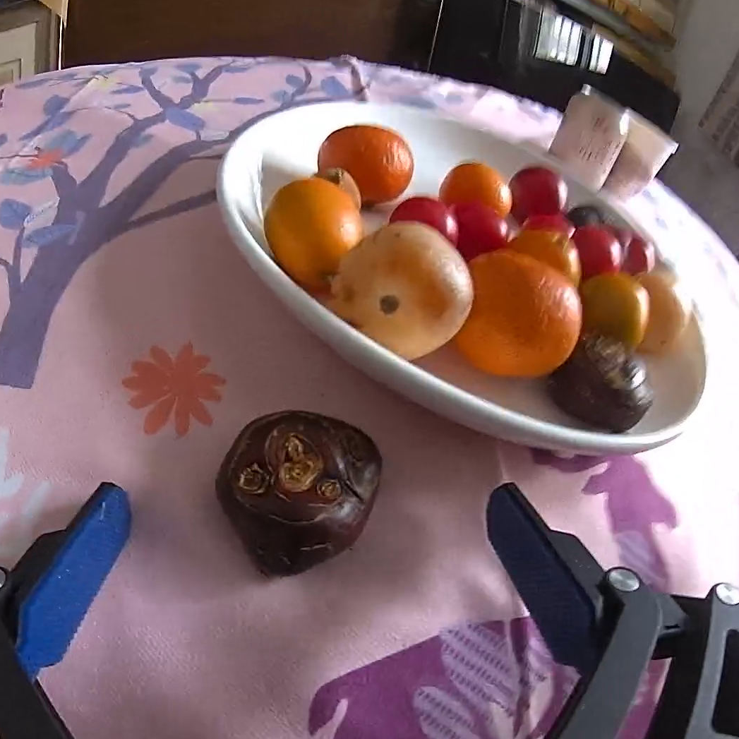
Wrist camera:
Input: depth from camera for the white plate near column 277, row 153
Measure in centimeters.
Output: The depth is 19.8 centimeters.
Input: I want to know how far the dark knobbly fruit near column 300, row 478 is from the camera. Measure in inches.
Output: I'd estimate 4.0 inches.
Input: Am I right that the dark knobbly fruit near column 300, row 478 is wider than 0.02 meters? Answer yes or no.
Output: Yes
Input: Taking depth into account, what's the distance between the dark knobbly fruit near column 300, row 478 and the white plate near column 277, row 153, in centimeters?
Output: Just about 16.5 centimeters.
